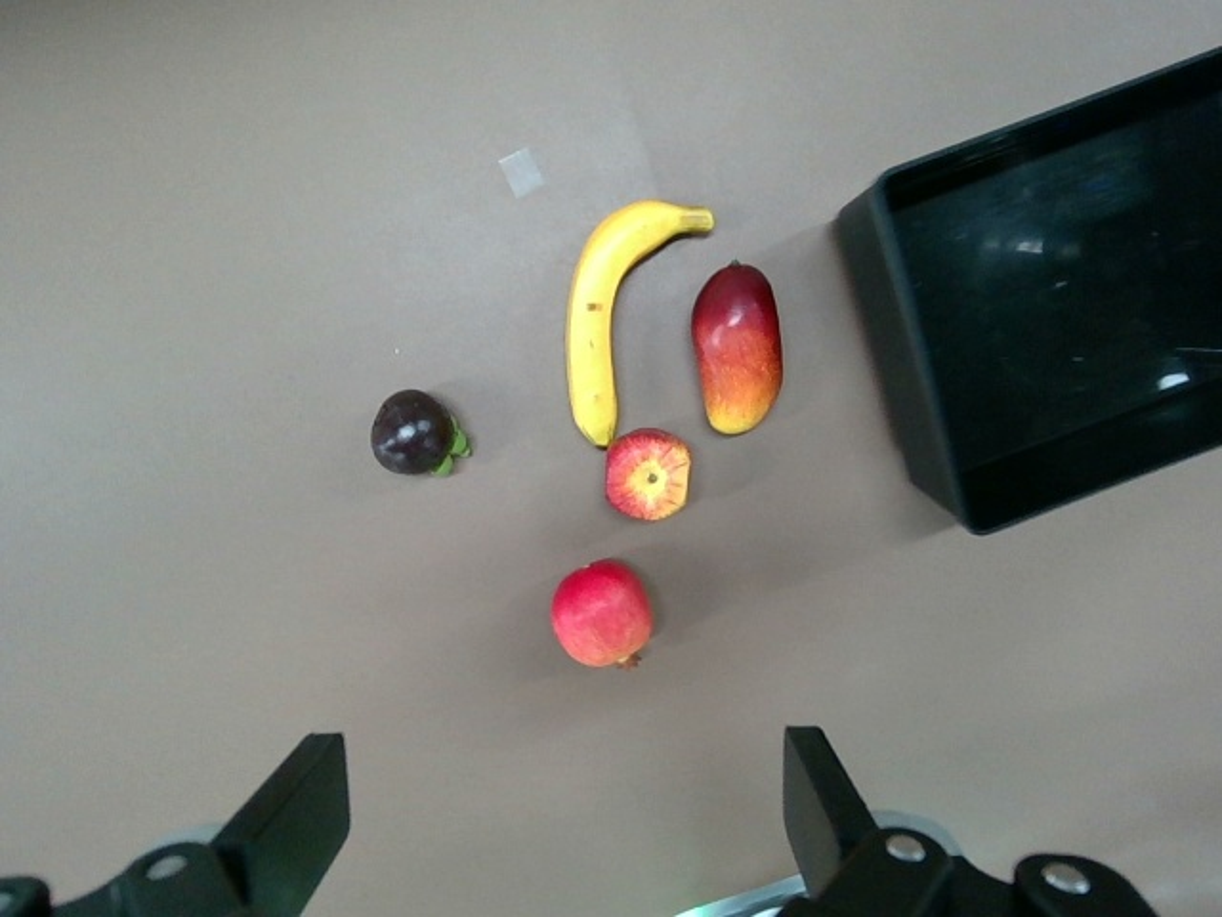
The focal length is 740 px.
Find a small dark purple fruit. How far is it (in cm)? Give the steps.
Location: (417, 438)
Opposite edges: (384, 404), (447, 473)
Apparent size = √((447 − 384)² + (473 − 404)²) = 93 px
Real size ≈ 6.9 cm
Depth = focal length × real size / apparent size = 740 × 6.9 / 93 = 54.9 cm
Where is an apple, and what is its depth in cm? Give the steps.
Location: (646, 459)
Opposite edges: (648, 428), (648, 520)
Apparent size = 520 − 428 = 92 px
Real size ≈ 6.6 cm
Depth = focal length × real size / apparent size = 740 × 6.6 / 92 = 53.1 cm
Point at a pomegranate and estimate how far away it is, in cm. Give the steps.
Location: (600, 602)
Opposite edges: (602, 560), (602, 665)
Apparent size = 665 − 560 = 105 px
Real size ≈ 7.9 cm
Depth = focal length × real size / apparent size = 740 × 7.9 / 105 = 55.7 cm
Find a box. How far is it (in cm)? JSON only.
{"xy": [1033, 266], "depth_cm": 56.7}
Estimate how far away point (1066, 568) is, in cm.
61.4
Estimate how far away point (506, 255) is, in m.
0.56
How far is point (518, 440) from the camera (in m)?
0.58
